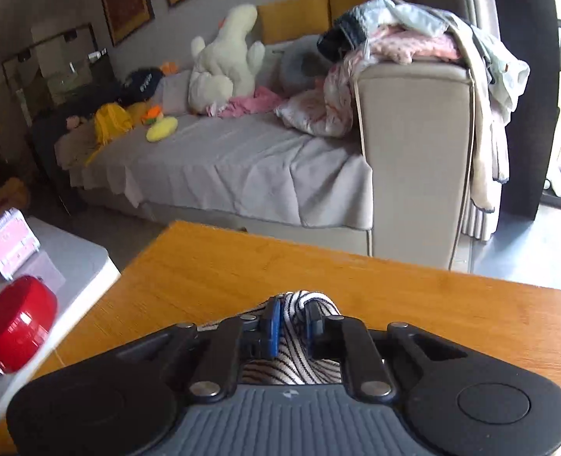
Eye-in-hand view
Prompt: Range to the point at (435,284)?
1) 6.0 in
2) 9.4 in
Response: 2)

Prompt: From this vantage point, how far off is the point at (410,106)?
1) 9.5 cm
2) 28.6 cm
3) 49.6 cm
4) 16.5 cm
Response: 3)

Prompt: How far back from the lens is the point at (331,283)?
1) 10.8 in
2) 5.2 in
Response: 1)

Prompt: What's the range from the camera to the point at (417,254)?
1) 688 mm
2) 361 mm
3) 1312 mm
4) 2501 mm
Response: 1)

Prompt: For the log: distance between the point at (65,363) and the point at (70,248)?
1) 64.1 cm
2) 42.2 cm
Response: 1)

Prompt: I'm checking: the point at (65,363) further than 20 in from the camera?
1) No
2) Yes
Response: 1)

